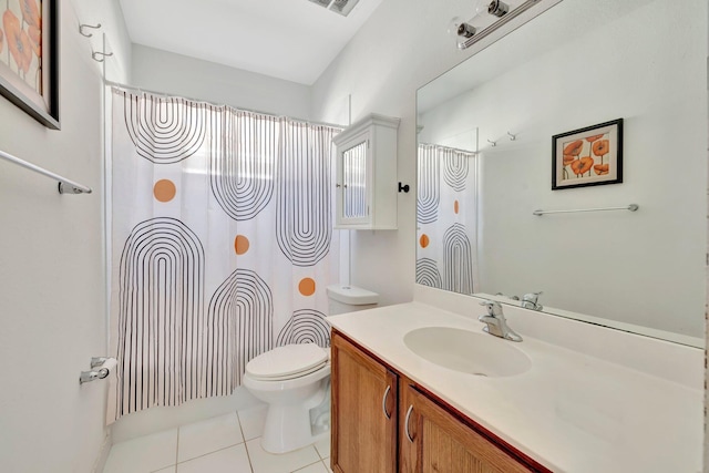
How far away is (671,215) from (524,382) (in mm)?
560

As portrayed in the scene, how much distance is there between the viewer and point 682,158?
0.67 metres

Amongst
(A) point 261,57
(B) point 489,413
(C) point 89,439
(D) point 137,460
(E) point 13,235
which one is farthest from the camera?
(A) point 261,57

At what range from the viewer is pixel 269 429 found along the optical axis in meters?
1.54

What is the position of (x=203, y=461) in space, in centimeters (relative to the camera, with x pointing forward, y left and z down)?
(145, 79, 118)

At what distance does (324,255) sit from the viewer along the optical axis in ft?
6.43

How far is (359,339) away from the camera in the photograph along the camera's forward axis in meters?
0.97

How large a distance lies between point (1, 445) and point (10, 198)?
1.81ft

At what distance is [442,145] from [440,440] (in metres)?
1.17

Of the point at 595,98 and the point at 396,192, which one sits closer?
the point at 595,98

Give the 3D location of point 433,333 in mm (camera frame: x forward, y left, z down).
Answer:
(1080, -310, 381)

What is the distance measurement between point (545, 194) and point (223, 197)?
5.36 feet

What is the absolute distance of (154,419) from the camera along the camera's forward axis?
5.43 feet

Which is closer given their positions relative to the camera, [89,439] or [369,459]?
[369,459]

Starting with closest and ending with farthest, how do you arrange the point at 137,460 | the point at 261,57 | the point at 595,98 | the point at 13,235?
the point at 13,235
the point at 595,98
the point at 137,460
the point at 261,57

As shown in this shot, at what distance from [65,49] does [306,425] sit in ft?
6.48

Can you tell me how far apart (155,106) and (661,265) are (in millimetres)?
2209

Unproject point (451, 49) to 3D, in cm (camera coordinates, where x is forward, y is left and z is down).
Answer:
(126, -44, -86)

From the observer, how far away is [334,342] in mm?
1199

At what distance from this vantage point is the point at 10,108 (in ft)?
2.11

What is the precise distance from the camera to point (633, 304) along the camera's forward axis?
2.48ft

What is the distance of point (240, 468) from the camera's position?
55.3 inches

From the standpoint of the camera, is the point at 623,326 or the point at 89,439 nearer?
the point at 623,326
